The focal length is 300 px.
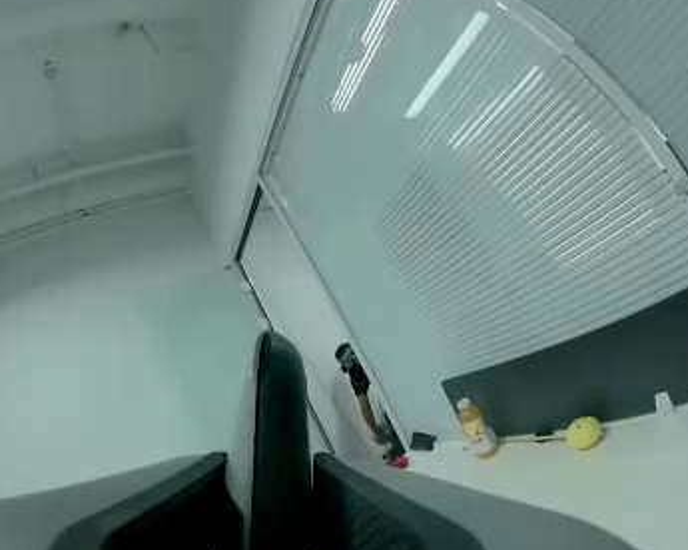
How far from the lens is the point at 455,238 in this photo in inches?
34.01

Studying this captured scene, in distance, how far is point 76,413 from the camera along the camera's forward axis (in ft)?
4.39

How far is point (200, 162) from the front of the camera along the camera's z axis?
217.2 centimetres

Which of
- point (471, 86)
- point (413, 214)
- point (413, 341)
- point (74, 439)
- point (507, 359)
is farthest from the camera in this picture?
point (74, 439)

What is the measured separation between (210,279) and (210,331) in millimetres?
423

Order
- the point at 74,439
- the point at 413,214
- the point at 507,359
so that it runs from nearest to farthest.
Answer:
1. the point at 507,359
2. the point at 413,214
3. the point at 74,439

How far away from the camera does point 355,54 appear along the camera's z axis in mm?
907

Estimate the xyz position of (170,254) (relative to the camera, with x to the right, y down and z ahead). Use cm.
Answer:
(-135.3, -19.6, 213.3)

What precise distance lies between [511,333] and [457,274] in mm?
222

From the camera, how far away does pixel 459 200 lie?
822 mm

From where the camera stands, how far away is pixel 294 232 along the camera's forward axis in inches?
59.80

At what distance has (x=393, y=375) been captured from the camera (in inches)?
48.12

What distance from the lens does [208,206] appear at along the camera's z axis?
7.536 ft

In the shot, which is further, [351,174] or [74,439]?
[74,439]

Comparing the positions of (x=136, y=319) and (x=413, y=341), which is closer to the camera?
(x=413, y=341)

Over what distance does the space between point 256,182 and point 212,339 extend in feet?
3.68

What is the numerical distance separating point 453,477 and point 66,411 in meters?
2.21

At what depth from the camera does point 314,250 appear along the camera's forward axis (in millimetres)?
1441

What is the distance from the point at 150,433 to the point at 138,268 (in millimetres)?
1250

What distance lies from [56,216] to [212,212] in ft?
4.44

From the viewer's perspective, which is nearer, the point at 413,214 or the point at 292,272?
the point at 413,214

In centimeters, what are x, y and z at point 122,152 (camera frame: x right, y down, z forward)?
(-173.7, -107.4, 199.0)

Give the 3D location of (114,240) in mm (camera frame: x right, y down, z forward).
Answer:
(-1820, -337, 2000)
